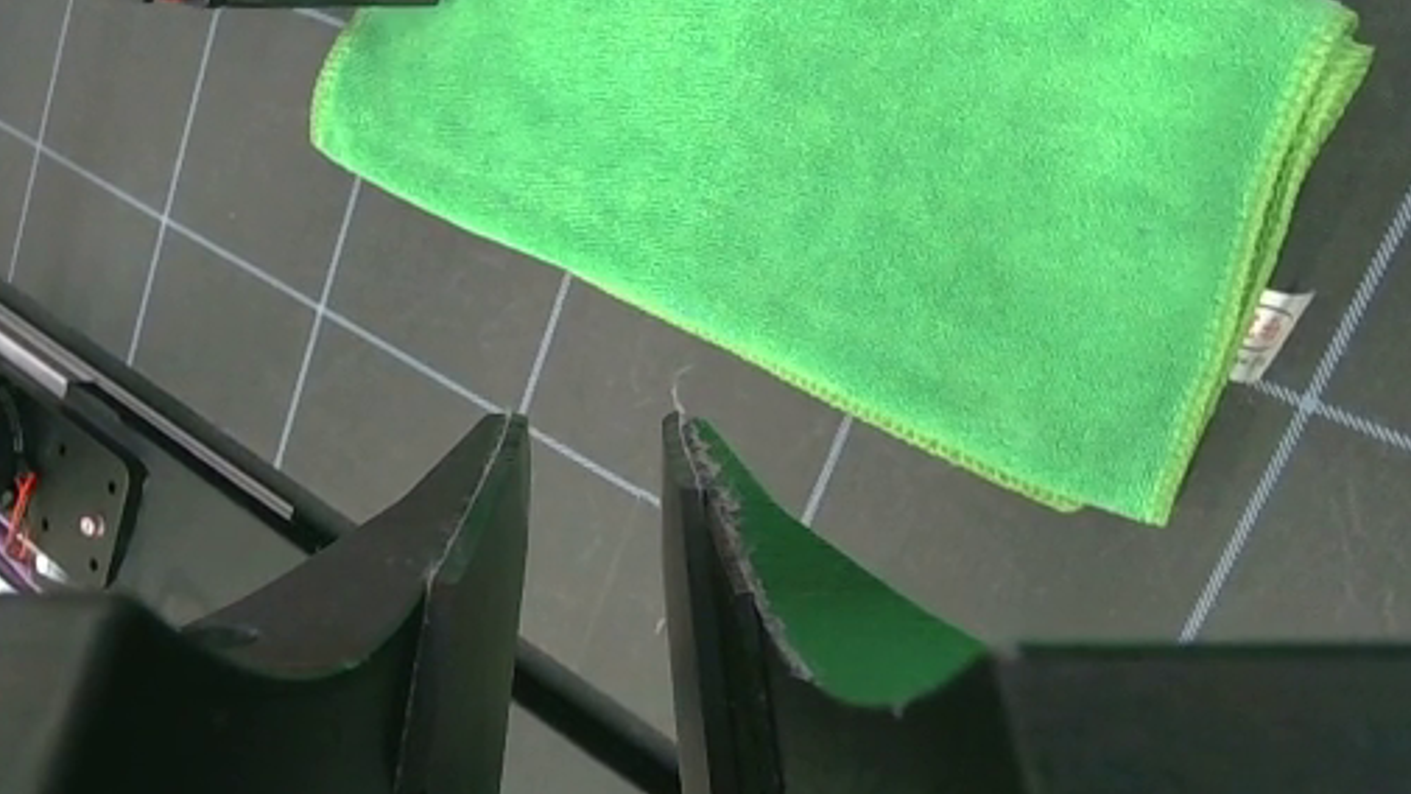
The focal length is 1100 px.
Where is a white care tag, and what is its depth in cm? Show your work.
Location: (1281, 311)
Endpoints: (1236, 381), (1288, 295)
Size in pixels = √((1288 − 1236)² + (381 − 295)²) = 100 px
Actual size ≈ 2.4 cm
Depth = focal length × actual size / size in pixels = 1100 × 2.4 / 100 = 26.4 cm
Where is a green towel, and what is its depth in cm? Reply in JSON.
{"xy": [956, 157], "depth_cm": 29.3}
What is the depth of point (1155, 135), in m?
0.267
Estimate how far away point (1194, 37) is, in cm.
25.9
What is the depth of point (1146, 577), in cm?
28.7
